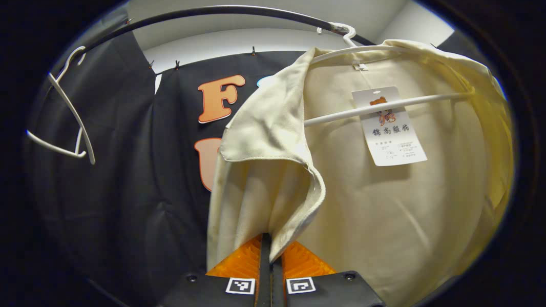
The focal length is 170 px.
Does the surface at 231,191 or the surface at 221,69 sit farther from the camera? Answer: surface at 221,69
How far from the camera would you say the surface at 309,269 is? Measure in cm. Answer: 7.6
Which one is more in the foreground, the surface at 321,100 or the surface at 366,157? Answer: surface at 366,157
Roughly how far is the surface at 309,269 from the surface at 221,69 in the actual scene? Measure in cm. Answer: 114.0
